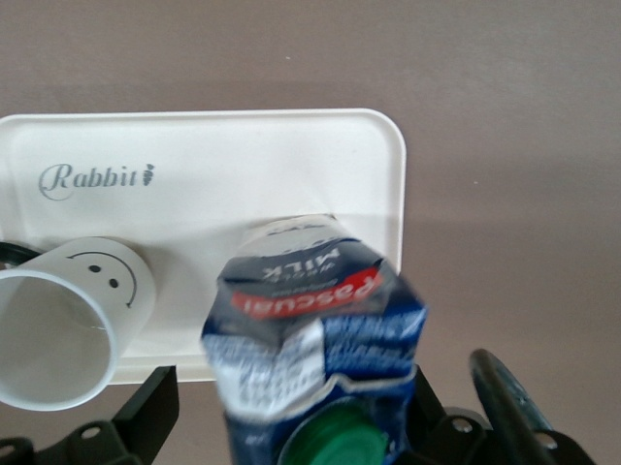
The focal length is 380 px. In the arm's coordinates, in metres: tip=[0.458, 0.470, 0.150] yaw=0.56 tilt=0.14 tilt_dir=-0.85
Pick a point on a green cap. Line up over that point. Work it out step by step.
Green cap: at (340, 436)
Where the gripper would land: (293, 261)
Error right in the picture: about 0.016 m
Error up in the picture: about 0.020 m (measured in the arm's xy plane; from this camera angle, the point appears below the landing spot)
Picture right, in the arm's axes = (cos(yaw), sin(yaw)) = (cos(0.56), sin(0.56)) = (0.847, 0.531)
Picture up, in the arm's axes = (-sin(yaw), cos(yaw)) = (-0.531, 0.847)
Move = error right * picture right + error up * picture up = 0.016 * (0.847, 0.531) + 0.020 * (-0.531, 0.847) = (0.003, 0.025) m
New position = tip + move = (0.458, 0.470) + (0.003, 0.025) = (0.461, 0.495) m
Length of the move = sqrt(0.003^2 + 0.025^2) = 0.025 m
Lined up before moving (within 0.02 m)? 0.025 >= 0.02, so no
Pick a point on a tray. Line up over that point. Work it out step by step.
Tray: at (176, 184)
Where the gripper would land: (293, 261)
Error right in the picture: about -0.087 m
Error up in the picture: about 0.065 m
Picture right, in the arm's axes = (cos(yaw), sin(yaw)) = (cos(0.56), sin(0.56)) = (0.847, 0.531)
Picture up, in the arm's axes = (-sin(yaw), cos(yaw)) = (-0.531, 0.847)
Move = error right * picture right + error up * picture up = -0.087 * (0.847, 0.531) + 0.065 * (-0.531, 0.847) = (-0.108, 0.009) m
New position = tip + move = (0.458, 0.470) + (-0.108, 0.009) = (0.350, 0.479) m
Length of the move = sqrt((-0.108)^2 + 0.009^2) = 0.108 m
Lined up before moving (within 0.02 m)? 0.108 >= 0.02, so no
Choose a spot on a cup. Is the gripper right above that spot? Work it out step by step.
Cup: at (76, 324)
Where the gripper would land: (293, 261)
Error right in the picture: about -0.168 m
Error up in the picture: about -0.038 m
Picture right, in the arm's axes = (cos(yaw), sin(yaw)) = (cos(0.56), sin(0.56)) = (0.847, 0.531)
Picture up, in the arm's axes = (-sin(yaw), cos(yaw)) = (-0.531, 0.847)
Move = error right * picture right + error up * picture up = -0.168 * (0.847, 0.531) + (-0.038) * (-0.531, 0.847) = (-0.122, -0.121) m
New position = tip + move = (0.458, 0.470) + (-0.122, -0.121) = (0.336, 0.349) m
Length of the move = sqrt((-0.122)^2 + (-0.121)^2) = 0.172 m
Lined up (within 0.02 m)? 0.172 >= 0.02, so no
